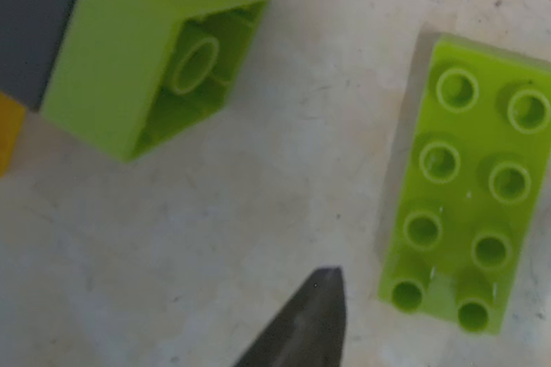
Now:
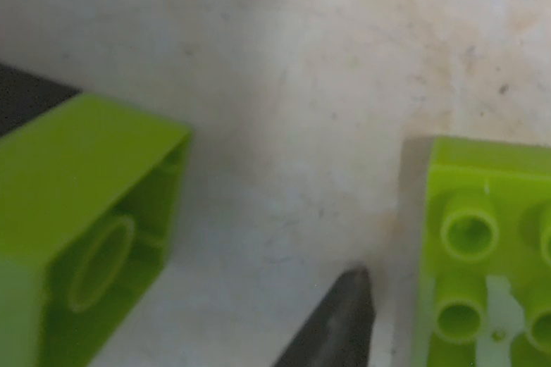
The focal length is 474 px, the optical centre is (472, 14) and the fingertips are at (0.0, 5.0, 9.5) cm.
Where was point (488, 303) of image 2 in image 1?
[463, 153]
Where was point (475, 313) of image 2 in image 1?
[453, 159]
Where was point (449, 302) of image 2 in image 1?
[434, 146]
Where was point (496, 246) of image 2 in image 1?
[476, 104]
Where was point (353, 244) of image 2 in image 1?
[367, 113]
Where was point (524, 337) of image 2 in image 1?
[487, 189]
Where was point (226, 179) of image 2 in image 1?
[284, 43]
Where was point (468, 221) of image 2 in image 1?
[458, 79]
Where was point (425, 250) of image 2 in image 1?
[422, 109]
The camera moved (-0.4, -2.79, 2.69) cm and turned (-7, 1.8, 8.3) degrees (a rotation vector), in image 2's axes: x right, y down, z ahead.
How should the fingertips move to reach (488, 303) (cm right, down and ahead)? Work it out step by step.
Match in image 1: (463, 153)
Lens distortion: small
Without the rotation = (463, 153) rotated by (7, -1.8, -8.3) degrees = (464, 93)
Parallax in y = 93 − 303 = -210 px
Pixels from centre = 93 − 14 = 79 px
Depth = (focal length × move down − pixels from centre × move ahead) ÷ parallax = (474 × (-2.79) − 79 × 2.69) ÷ (-210) = (-1322.46 − 212.51) ÷ (-210) = -1534.97 ÷ (-210) = 7.3 cm
Right of the camera ≈ 0.2 cm
Down from the camera ≈ 4.1 cm
Offset = (right, down, depth) − fingertips = (0.2, 4.1, 7.3) − (0.0, 5.0, 9.5) = (0.2, -0.9, -2.2) cm
Between the fingers? no
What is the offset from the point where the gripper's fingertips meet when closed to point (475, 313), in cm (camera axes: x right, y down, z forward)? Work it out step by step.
Match in image 1: (453, 159)
Lens distortion: small
Without the rotation = (453, 159) rotated by (7, -1.8, -8.3) degrees = (455, 100)
Parallax in y = 100 − 313 = -213 px
Pixels from centre = 100 − 14 = 86 px
Depth = (focal length × move down − pixels from centre × move ahead) ÷ parallax = (474 × (-2.79) − 86 × 2.69) ÷ (-213) = (-1322.46 − 231.34) ÷ (-213) = -1553.8 ÷ (-213) = 7.3 cm
Right of the camera ≈ 0.0 cm
Down from the camera ≈ 4.3 cm
Offset = (right, down, depth) − fingertips = (0.0, 4.3, 7.3) − (0.0, 5.0, 9.5) = (0.0, -0.7, -2.2) cm
Between the fingers? maybe
